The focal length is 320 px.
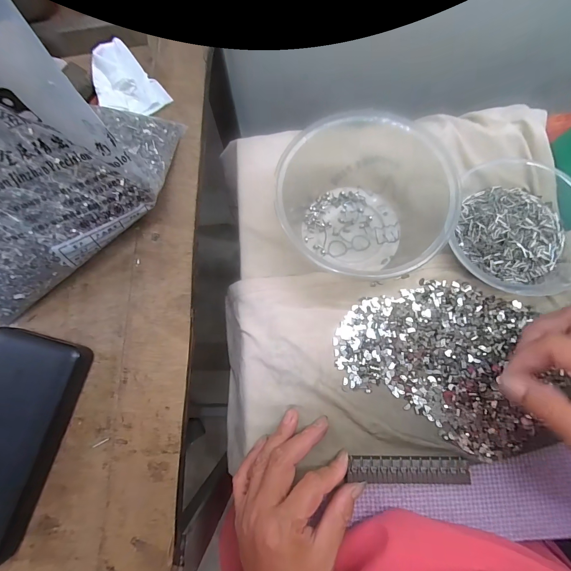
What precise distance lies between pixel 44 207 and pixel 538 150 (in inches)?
17.29

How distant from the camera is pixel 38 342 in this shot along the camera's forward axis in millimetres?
249

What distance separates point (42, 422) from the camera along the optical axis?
9.29 inches

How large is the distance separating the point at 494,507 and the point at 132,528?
28.6cm

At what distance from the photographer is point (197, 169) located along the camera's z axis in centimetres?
30.3

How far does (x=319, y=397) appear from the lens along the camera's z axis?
0.279 metres

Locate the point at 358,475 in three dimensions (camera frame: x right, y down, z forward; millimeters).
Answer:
(59, 153, 258)

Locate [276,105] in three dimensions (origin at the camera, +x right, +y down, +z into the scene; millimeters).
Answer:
(-16, -314, 560)

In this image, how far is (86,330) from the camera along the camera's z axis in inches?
10.74

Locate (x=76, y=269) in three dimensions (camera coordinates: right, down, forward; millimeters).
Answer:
(-178, -13, 273)

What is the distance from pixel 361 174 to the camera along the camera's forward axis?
33.7cm

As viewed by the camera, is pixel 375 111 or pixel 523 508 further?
pixel 375 111

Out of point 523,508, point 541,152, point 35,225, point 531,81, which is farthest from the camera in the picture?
point 531,81

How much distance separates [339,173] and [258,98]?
0.304 metres

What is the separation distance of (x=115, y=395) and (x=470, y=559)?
279mm

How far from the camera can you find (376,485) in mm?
267

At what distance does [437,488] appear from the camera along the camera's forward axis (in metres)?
0.266

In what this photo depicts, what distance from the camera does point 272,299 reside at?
0.301 meters

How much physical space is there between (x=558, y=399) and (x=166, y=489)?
274mm

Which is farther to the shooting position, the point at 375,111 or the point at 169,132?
the point at 375,111

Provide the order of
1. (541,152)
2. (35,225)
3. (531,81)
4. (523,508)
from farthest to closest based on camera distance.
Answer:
(531,81) → (541,152) → (523,508) → (35,225)

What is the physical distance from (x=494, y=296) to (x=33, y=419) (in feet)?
1.283

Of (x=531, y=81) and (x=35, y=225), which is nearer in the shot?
(x=35, y=225)
